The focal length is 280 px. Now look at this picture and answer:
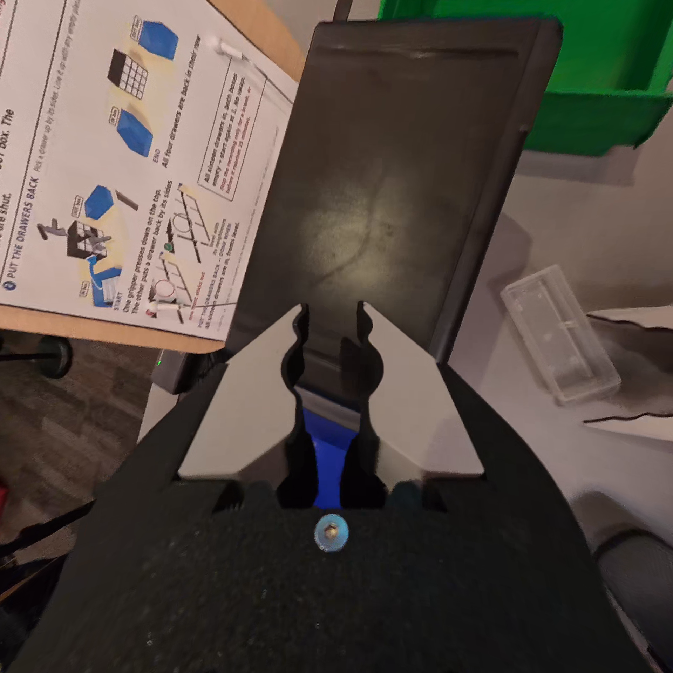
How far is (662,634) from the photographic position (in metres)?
0.27

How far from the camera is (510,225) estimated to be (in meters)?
0.36

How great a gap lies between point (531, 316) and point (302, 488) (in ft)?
1.21

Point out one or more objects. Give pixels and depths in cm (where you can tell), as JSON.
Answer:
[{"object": "green bin", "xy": [600, 91]}, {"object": "loose drawer", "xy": [561, 338], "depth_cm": 34.2}, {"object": "printed instruction sheet", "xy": [127, 145], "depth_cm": 22.9}]

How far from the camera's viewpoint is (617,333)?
0.33 meters

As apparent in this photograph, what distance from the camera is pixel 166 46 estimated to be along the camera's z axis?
0.23 meters

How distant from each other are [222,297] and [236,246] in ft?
0.18

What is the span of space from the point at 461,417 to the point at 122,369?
1.71 meters

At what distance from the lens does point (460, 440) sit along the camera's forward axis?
0.231 ft

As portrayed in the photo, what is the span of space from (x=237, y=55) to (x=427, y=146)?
20.5 cm

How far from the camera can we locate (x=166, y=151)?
0.24 meters

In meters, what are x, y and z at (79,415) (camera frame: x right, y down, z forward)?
(-1.341, 0.414, 1.471)

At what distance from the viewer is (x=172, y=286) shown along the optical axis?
10.78 inches

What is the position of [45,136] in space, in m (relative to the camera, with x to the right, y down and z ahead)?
(-0.206, -0.142, 0.200)

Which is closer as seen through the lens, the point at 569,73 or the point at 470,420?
the point at 470,420

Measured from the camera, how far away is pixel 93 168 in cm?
21.9

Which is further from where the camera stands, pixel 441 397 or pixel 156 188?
pixel 156 188

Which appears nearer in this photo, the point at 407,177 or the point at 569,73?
the point at 407,177
